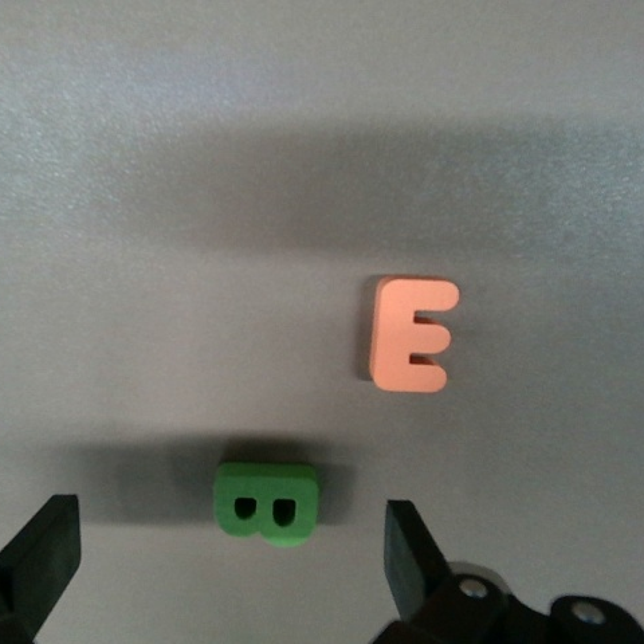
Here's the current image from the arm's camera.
[request] Suppose something hits the small green letter seen at (269,499) on the side next to the orange letter seen at (403,336). Does the small green letter seen at (269,499) move right or left in the image?
[reply] Left
[request] If the gripper were lined up over the orange letter seen at (403,336) but meant to reach the small green letter seen at (269,499), which way should it shift in the image, left or right?
[reply] Left
